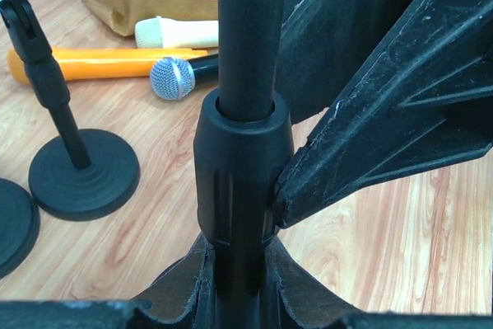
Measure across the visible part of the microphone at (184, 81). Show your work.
Actual size ~ 4.1 cm
Edges: (183, 59), (185, 95)
Apparent size = sqrt((185 - 183)**2 + (95 - 59)**2) = 36 px
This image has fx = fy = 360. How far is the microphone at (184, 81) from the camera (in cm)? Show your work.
Depth = focal length * actual size / apparent size = 360 * 4.1 / 36 = 41.0 cm
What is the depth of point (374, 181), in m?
0.099
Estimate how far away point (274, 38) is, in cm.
6.7
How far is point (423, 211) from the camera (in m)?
0.409
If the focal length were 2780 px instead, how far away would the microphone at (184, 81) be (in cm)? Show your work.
Depth = focal length * actual size / apparent size = 2780 * 4.1 / 36 = 316.6 cm
